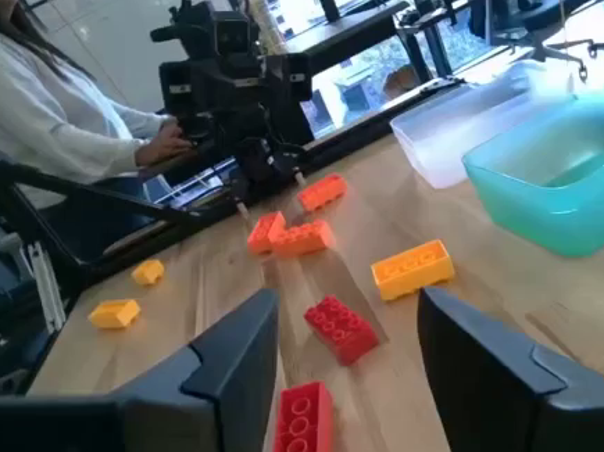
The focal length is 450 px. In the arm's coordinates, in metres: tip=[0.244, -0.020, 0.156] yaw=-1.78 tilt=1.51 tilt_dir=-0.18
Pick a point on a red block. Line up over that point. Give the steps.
Red block: at (345, 330)
Spot straight below the gripper: below the picture
Offset right in the picture ~ -0.049 m
Offset up in the picture ~ 0.193 m
Picture right, in the arm's axes = (cos(yaw), sin(yaw)) = (cos(-1.78), sin(-1.78)) = (-0.208, -0.978)
Picture up, in the arm's axes = (-sin(yaw), cos(yaw)) = (0.978, -0.208)
Move = offset right * picture right + offset up * picture up = -0.049 * (-0.208, -0.978) + 0.193 * (0.978, -0.208) = (0.199, 0.008) m
Goal = tip + move = (0.244, -0.020) + (0.199, 0.008) = (0.443, -0.012) m
Length of the move = sqrt(0.199**2 + 0.008**2) = 0.199 m
Lined up before moving (within 0.02 m)? 0.199 >= 0.02, so no
